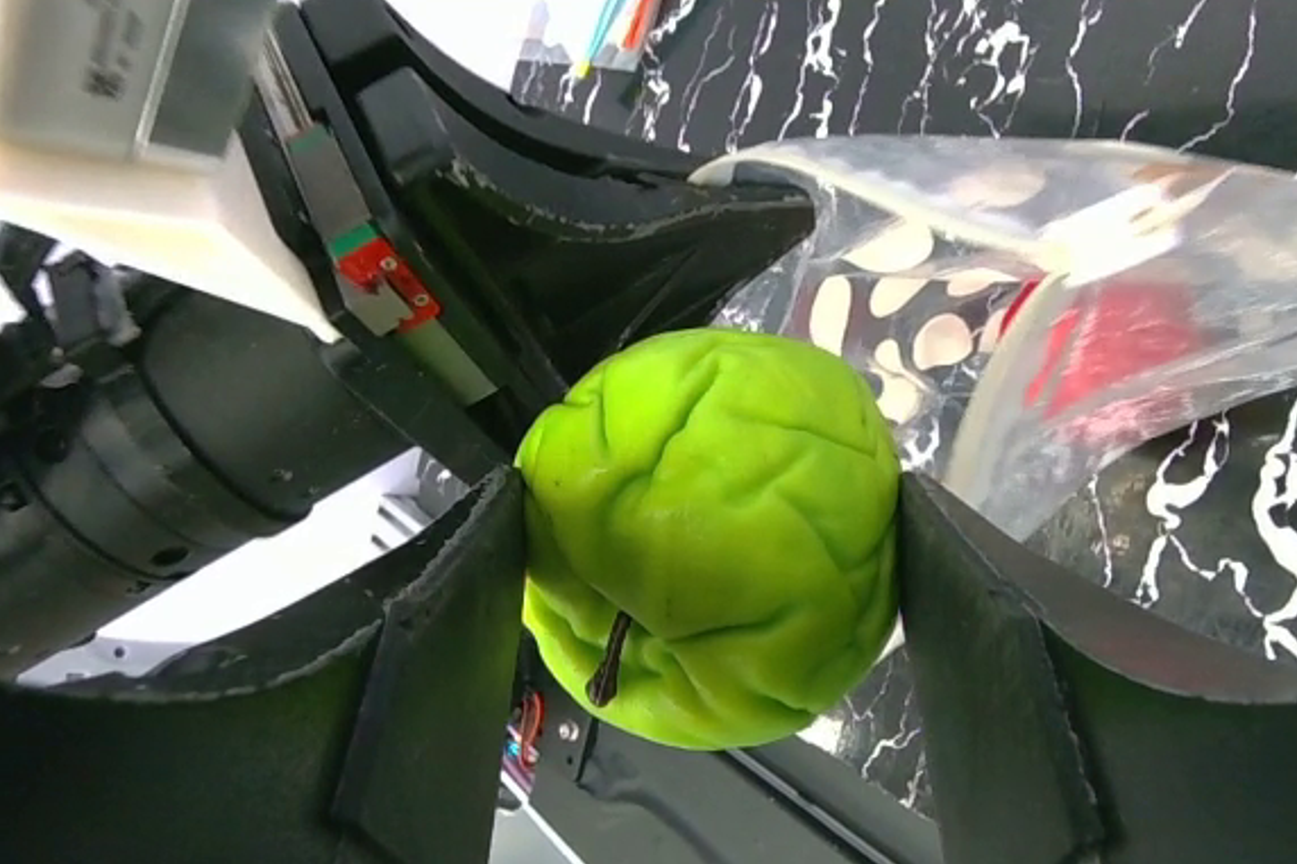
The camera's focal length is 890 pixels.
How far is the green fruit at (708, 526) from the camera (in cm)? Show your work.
Actual span ≈ 6.6 cm
Edge pixels: (708, 327), (708, 749)
Span in pixels = 749 − 327 = 422 px
Distance = focal length × actual span ÷ span in pixels = 890 × 6.6 ÷ 422 = 13.9 cm
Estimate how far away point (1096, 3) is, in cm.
42.5
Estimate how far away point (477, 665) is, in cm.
11.1
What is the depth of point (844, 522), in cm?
13.1
